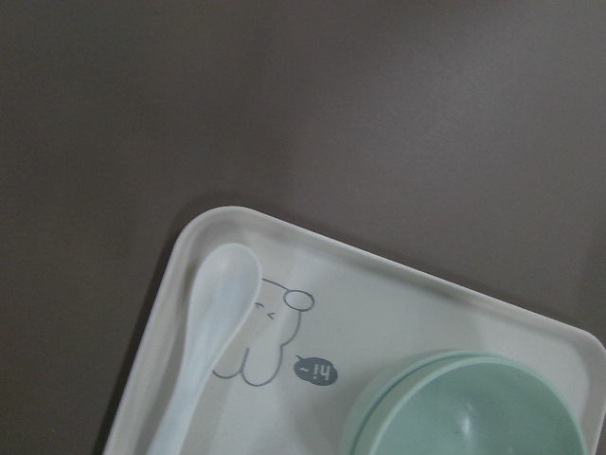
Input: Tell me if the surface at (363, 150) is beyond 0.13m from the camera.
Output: yes
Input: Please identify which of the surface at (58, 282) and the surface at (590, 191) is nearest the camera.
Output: the surface at (58, 282)
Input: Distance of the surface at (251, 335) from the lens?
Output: roughly 0.265m
